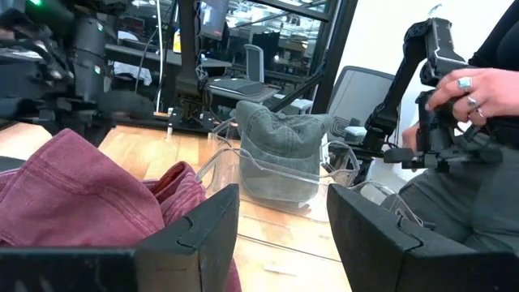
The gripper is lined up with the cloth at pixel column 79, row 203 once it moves 155 mm to the left and 57 mm down.
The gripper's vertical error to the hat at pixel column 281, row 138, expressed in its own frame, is 83 mm down.
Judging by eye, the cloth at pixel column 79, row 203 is 207 mm from the camera.
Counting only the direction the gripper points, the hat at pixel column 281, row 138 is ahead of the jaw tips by 335 mm.
